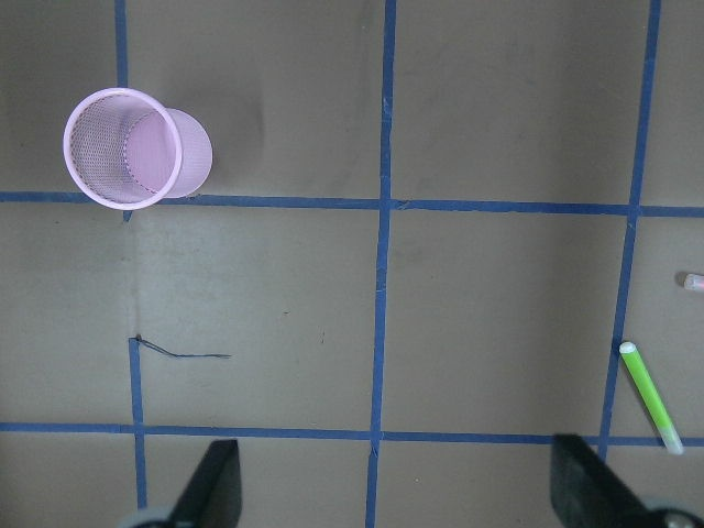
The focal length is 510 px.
[request] Measure the point at (409, 461) to the point at (476, 437), straight line. Use m.
[reply] Around 0.074 m
[request] How far is the point at (44, 275) from me, looking through this camera, in m?
[reply] Around 0.503 m
[request] Estimate the camera's range to the point at (476, 437). Use m.
[reply] Around 0.532 m
[request] Along the viewing direction, how far away is the point at (409, 461), in m?
[reply] Around 0.537 m
[request] Need to know how much deeper the point at (91, 504) is than the point at (359, 23). Use m.
[reply] Around 0.085 m
[request] If I'm looking through this camera, how far away is the point at (661, 241), in m?
[reply] Around 0.496 m
